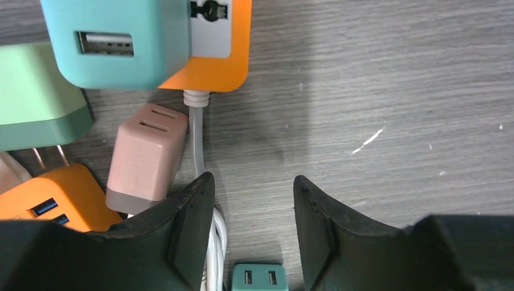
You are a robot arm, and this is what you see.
Prompt: For the small teal plug at <256, 277>, what's the left/right correction for the gripper? Report lengths in cm. Tell me briefly.
Response: 0.2cm to the right to line up with the small teal plug at <256, 277>.

Prompt: If I wanted my jaws lined up with the green USB charger at <45, 115>, how far would I slide sideways? Report lengths in cm. Tell me briefly.
Response: Roughly 9.2cm to the left.

Prompt: What distance separates the green USB charger at <45, 115> from the camera? Report lengths in cm. Tell me briefly.
Response: It's 11.6cm away.

Prompt: How far from the camera would you say the small teal plug at <256, 277> is? Report lengths in cm. Tell me briefly.
Response: It's 19.2cm away.

